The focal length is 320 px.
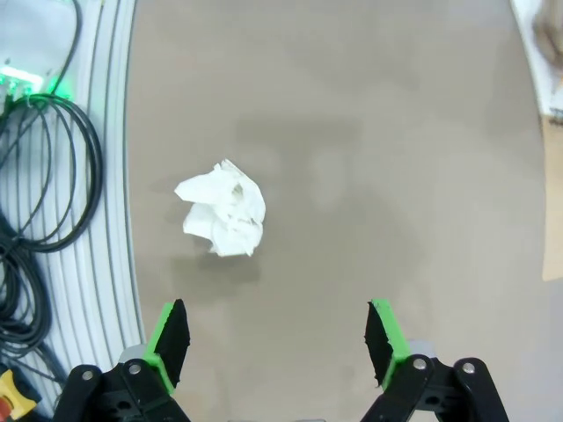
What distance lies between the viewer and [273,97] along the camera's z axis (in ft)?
0.658

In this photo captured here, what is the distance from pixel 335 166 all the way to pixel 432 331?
14.1 centimetres

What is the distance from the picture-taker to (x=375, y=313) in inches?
4.76

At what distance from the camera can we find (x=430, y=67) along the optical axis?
0.637 feet

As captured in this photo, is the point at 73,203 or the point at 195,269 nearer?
the point at 195,269

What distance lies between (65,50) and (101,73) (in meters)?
0.073

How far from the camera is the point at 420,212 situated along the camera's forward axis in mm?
203

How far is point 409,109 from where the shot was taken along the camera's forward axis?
19.8 centimetres

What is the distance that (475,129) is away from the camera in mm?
196

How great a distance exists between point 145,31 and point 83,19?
0.878 ft

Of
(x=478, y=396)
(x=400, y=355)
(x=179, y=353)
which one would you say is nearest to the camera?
(x=478, y=396)

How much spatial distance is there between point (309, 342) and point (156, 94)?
8.13 inches

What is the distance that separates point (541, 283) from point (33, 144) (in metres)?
0.621

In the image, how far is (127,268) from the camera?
36.3 cm

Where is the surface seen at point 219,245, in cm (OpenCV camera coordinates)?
(-3.7, 1.6, 18.6)

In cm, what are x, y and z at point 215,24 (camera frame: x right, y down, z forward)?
(-4.8, -14.1, 19.7)

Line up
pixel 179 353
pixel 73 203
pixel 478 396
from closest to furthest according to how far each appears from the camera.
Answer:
pixel 478 396 → pixel 179 353 → pixel 73 203

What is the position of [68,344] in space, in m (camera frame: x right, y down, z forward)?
(-0.324, 0.189, 0.380)

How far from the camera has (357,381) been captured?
21.5 centimetres

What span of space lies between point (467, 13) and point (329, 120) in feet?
0.516

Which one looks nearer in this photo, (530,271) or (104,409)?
(104,409)

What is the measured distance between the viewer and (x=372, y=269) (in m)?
0.207

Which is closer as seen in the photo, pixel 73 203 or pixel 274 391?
pixel 274 391
